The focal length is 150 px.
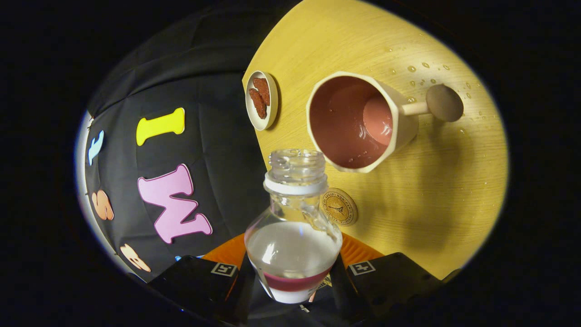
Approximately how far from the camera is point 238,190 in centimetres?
62.5

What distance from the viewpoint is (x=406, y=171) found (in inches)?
6.34

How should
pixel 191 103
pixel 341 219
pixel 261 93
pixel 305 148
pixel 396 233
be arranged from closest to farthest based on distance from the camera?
pixel 396 233 < pixel 341 219 < pixel 305 148 < pixel 261 93 < pixel 191 103

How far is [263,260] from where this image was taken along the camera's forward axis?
7.1 cm

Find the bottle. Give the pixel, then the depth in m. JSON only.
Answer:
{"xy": [294, 236], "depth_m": 0.079}

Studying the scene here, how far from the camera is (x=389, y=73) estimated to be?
125 mm

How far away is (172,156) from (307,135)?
62.1 centimetres

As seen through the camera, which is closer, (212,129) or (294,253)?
(294,253)

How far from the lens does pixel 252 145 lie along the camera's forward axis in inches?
27.05

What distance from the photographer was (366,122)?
174 mm

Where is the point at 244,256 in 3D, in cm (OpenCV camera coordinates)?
(-3.5, 7.2, 8.5)

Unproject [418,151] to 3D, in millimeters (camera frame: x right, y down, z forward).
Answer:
(158, -27, 139)

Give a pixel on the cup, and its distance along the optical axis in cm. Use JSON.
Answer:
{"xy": [358, 121], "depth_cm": 17.0}

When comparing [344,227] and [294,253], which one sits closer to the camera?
[294,253]

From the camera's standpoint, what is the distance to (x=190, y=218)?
0.508 m

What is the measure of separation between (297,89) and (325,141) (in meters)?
0.230

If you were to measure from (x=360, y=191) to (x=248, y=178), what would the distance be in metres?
0.522

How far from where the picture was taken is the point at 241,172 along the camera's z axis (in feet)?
2.112

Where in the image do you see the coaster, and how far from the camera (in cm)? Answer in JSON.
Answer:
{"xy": [339, 207], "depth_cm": 29.5}

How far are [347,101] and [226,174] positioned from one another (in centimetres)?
60.3
